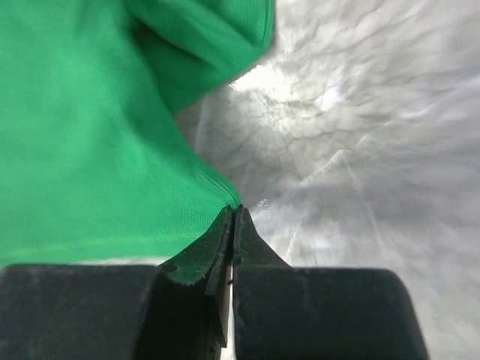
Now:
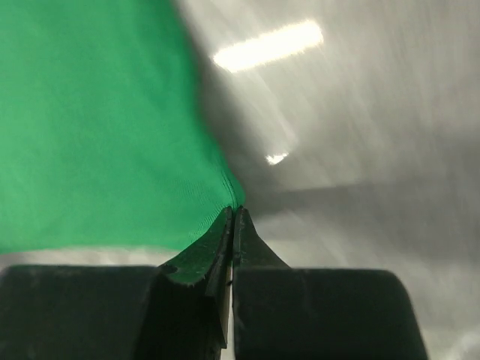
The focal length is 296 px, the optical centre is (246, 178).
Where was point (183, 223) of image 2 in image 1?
hidden
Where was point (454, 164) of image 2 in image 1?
out of view
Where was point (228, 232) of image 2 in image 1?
on the gripper
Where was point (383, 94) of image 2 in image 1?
[455, 194]
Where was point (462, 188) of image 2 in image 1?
out of view
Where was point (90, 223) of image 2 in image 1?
hidden
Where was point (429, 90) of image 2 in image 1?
out of view
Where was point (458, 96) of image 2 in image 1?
out of view
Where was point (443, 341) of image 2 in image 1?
out of view
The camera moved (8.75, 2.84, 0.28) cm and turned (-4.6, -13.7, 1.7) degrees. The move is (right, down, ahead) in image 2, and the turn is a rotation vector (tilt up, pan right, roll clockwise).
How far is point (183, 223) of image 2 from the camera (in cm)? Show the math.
Match in image 1: hidden, so can't triangulate
Estimated depth ≈ 19.9 cm
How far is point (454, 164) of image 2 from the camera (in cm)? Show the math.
Match in image 1: out of view, so can't triangulate
Estimated depth ≈ 11.8 cm
